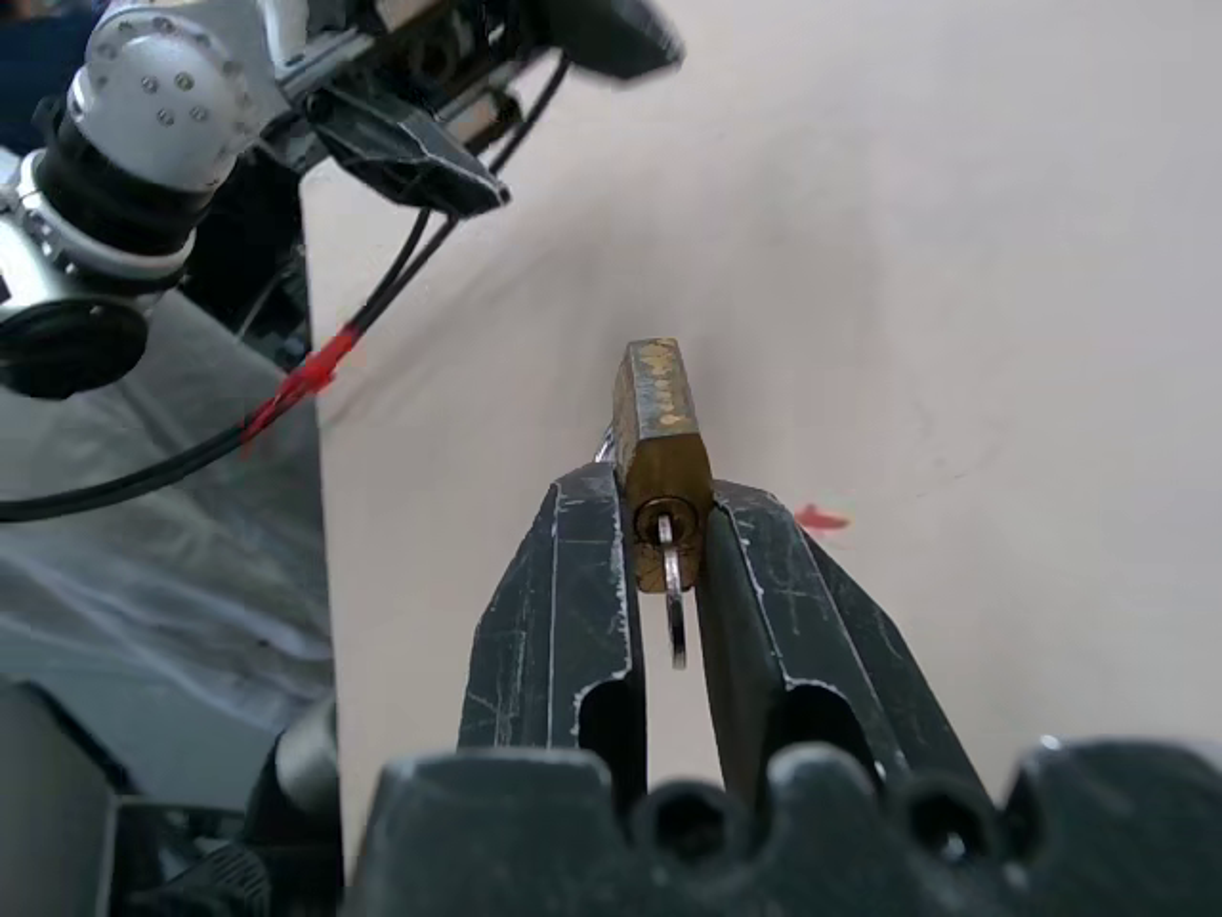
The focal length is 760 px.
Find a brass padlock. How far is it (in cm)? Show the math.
Position in the image: (663, 446)
Edge pixels: (617, 473), (707, 457)
Size in pixels = sqrt((707 - 617)**2 + (473 - 457)**2) = 91 px
Actual size ~ 1.1 cm
Distance from the camera = focal length * actual size / size in pixels = 760 * 1.1 / 91 = 9.2 cm
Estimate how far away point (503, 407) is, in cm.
30.9
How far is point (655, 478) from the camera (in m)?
0.088
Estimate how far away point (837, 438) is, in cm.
22.6
